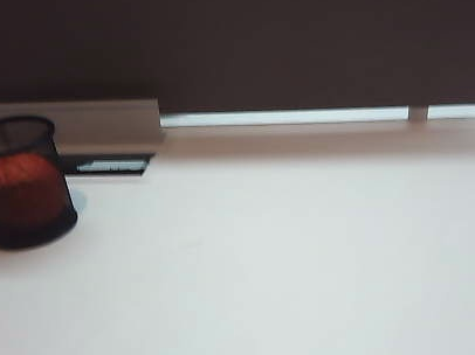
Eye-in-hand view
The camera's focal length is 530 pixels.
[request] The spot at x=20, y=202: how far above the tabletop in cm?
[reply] The spot at x=20, y=202 is 4.6 centimetres above the tabletop.
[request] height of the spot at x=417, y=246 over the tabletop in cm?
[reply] The spot at x=417, y=246 is 0.0 centimetres above the tabletop.
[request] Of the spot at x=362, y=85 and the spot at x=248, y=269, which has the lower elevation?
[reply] Of the spot at x=362, y=85 and the spot at x=248, y=269, the spot at x=248, y=269 is lower.
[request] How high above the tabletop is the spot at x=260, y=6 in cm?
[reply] Relative to the tabletop, the height of the spot at x=260, y=6 is 14.9 centimetres.
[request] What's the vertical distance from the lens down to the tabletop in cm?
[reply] The lens's height over the tabletop is 26.7 centimetres.
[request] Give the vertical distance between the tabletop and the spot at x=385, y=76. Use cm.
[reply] The spot at x=385, y=76 is 6.2 centimetres above the tabletop.
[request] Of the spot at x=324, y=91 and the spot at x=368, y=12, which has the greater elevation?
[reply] The one that's higher is the spot at x=368, y=12.
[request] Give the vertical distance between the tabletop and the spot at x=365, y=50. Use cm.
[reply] The spot at x=365, y=50 is 9.4 centimetres above the tabletop.
